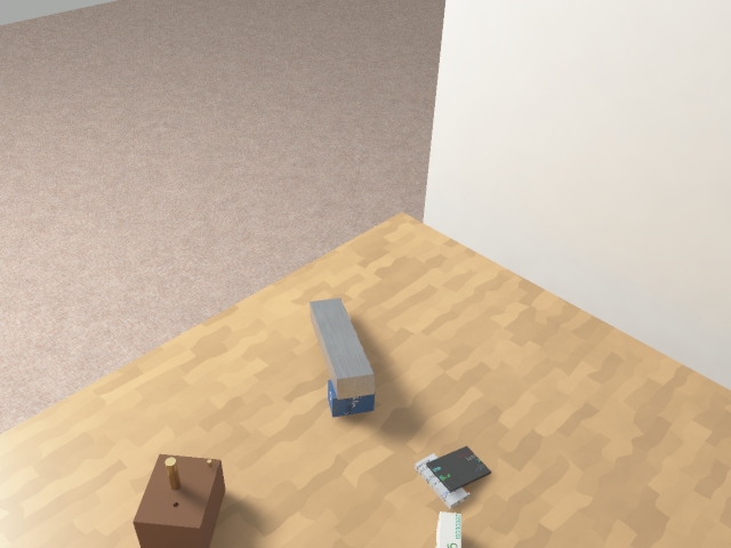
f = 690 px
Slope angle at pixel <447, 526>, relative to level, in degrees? 0
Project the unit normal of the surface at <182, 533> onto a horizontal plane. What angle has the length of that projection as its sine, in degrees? 90
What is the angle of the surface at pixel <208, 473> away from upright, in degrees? 89
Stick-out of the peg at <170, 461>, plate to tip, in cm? 5
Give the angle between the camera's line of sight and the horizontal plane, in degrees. 38
